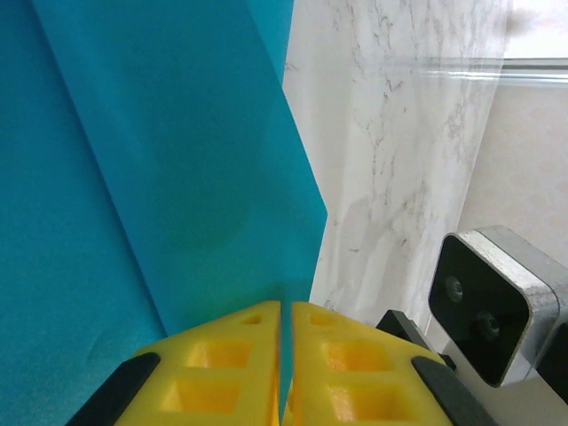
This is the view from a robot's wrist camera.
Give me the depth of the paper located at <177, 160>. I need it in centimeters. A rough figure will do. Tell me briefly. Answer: 8 centimetres or so.
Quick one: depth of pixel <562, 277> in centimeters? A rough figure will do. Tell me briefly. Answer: 11 centimetres, roughly.
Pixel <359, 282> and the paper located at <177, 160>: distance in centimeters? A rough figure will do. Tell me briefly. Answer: Roughly 17 centimetres in a straight line.
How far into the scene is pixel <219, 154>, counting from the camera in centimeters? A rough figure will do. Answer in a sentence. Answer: I'd estimate 9 centimetres.
